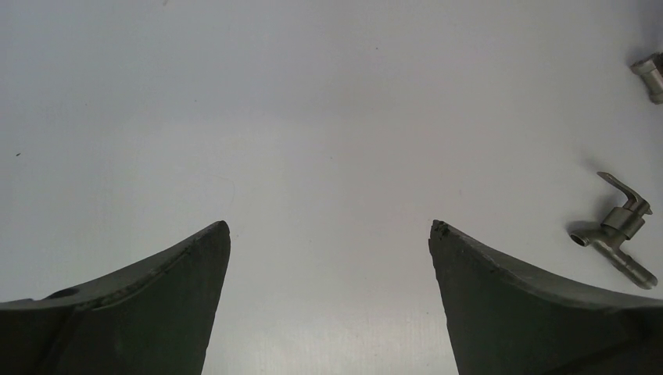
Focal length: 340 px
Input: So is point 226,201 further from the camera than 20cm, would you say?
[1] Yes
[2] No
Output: 1
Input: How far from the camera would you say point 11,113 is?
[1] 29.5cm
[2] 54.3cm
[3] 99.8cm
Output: 1
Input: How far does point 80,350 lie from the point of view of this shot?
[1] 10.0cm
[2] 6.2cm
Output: 2
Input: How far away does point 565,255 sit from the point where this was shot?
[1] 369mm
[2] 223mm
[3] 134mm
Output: 1
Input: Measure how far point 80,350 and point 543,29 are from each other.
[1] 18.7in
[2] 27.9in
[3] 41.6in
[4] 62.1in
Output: 1
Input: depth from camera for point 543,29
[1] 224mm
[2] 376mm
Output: 2
